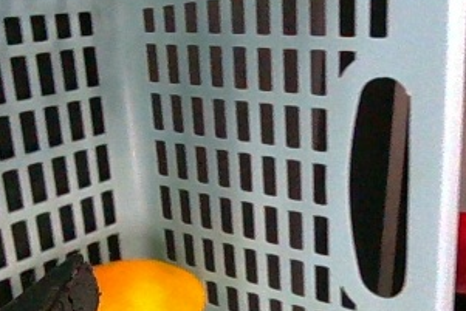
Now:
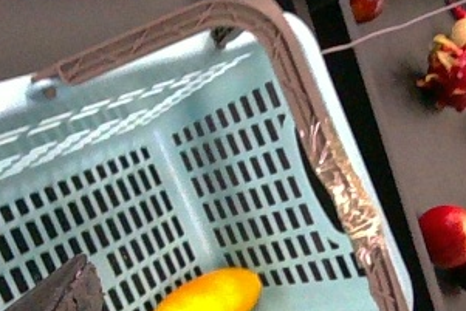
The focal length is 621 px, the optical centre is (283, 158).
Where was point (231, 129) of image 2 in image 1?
[247, 40]
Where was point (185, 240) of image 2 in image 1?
[108, 189]
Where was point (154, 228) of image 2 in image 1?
[59, 156]
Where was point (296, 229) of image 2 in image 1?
[294, 249]
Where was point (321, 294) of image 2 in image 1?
out of view
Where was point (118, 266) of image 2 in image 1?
out of view
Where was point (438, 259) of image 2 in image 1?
hidden
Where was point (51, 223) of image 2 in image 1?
out of view
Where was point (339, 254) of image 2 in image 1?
out of view
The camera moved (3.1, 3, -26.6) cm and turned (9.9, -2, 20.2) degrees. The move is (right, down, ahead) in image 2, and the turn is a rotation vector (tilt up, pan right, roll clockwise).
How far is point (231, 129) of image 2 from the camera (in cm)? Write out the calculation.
Same point in image 1: (247, 40)
Lens distortion: small
Without the rotation = (247, 40) rotated by (-9.9, 2, -20.2) degrees = (249, 162)
Shift in y = 162 - 129 = 33 px
Pixels from centre = 162 - 158 = 4 px
Depth = (focal length * move down - pixels from centre * move ahead) / shift = (621 * 3 - 4 * (-26.6)) / 33 = (1863 - (-106.4)) / 33 = 1969.4 / 33 = 59.7 cm
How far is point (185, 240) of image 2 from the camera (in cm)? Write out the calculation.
Same point in image 1: (108, 189)
Lens distortion: small
Without the rotation = (108, 189) rotated by (-9.9, 2, -20.2) degrees = (167, 353)
Shift in y = 353 - 240 = 113 px
Pixels from centre = 353 - 158 = 195 px
Depth = (focal length * move down - pixels from centre * move ahead) / shift = (621 * 3 - 195 * (-26.6)) / 113 = (1863 - (-5187)) / 113 = 7050 / 113 = 62.4 cm
